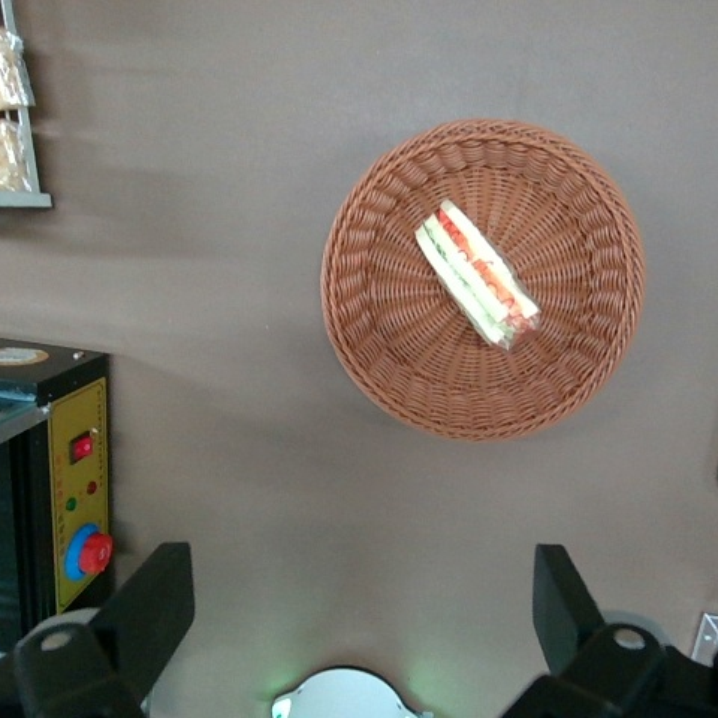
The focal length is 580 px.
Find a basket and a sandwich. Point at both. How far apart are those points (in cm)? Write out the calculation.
Basket: at (377, 344), depth ~ 58.2 cm
Sandwich: at (477, 275), depth ~ 48.3 cm
Gap in the image plane ~ 10.4 cm
Depth gap = 58.2 - 48.3 = 9.9 cm
Distance = sqrt(gap in the image plane**2 + depth gap**2) = sqrt(10.4**2 + 9.9**2) = 14.4 cm
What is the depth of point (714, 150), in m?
0.537
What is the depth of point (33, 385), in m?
0.510
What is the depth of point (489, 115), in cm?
54.1
